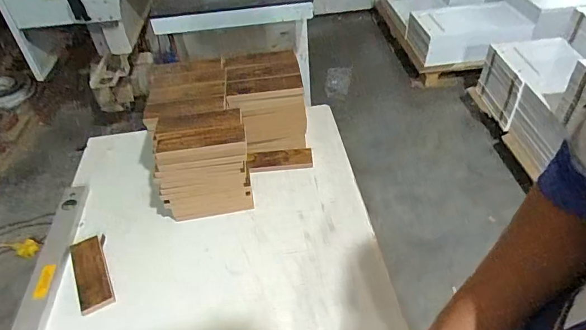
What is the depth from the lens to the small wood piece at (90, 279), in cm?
83.2
